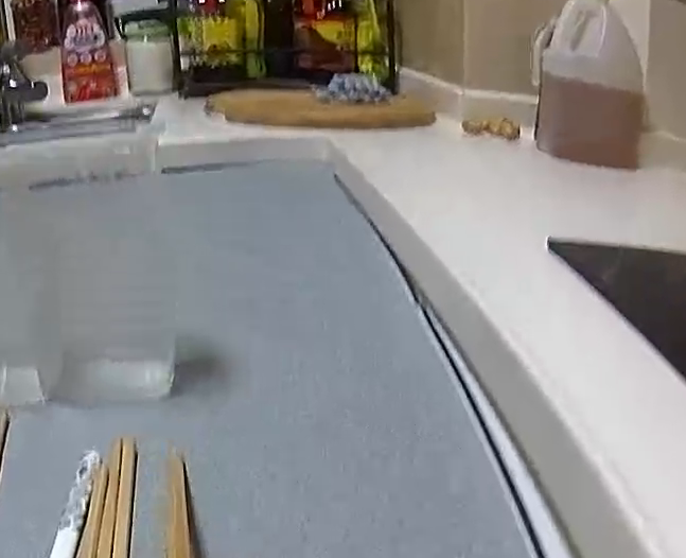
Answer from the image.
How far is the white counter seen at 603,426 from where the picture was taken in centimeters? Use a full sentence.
The estimated depth of the white counter seen at 603,426 from the camera is 27.0 cm.

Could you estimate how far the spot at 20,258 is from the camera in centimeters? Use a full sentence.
The depth of the spot at 20,258 is 31.6 cm.

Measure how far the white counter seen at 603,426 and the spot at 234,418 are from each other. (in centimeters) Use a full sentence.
From the white counter seen at 603,426 to the spot at 234,418 it is 19.2 cm.

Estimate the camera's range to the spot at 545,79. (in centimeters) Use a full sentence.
From the lens, the spot at 545,79 is about 80.9 cm away.

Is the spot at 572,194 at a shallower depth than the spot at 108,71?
yes

